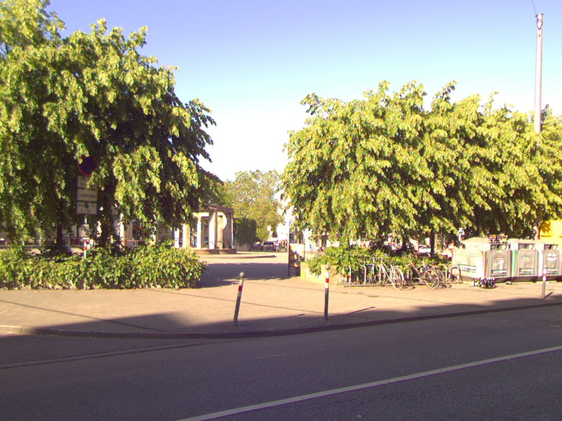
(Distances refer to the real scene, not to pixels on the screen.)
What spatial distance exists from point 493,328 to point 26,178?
1178 cm

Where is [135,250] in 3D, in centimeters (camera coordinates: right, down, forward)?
(-444, 118, 1428)

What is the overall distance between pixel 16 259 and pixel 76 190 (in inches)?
95.0

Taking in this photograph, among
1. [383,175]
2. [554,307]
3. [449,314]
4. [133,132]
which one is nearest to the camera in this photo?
[449,314]

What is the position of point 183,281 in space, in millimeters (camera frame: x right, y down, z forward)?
(-2934, 2046, 14152)

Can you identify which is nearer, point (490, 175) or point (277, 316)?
point (277, 316)

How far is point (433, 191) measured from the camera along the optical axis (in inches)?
693

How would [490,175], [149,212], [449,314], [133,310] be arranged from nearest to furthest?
[133,310]
[449,314]
[149,212]
[490,175]

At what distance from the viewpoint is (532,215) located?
20.7 metres

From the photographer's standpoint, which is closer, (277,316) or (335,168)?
(277,316)

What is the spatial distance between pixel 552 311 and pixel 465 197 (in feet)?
25.9

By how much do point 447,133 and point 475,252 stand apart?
4359 mm

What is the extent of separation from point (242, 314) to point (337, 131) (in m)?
7.99

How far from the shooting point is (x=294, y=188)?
16957 millimetres

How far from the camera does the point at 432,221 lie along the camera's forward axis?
1718cm

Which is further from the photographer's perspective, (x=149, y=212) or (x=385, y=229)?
(x=385, y=229)

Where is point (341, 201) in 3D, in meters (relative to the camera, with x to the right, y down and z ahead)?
(1.92, -0.27, 15.26)

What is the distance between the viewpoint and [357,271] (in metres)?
16.2

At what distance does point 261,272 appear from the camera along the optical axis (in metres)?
18.5

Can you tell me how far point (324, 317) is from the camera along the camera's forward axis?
936cm

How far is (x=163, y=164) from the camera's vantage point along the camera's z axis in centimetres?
1402

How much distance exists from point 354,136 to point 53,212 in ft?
32.7

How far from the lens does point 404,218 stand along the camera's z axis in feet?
54.4
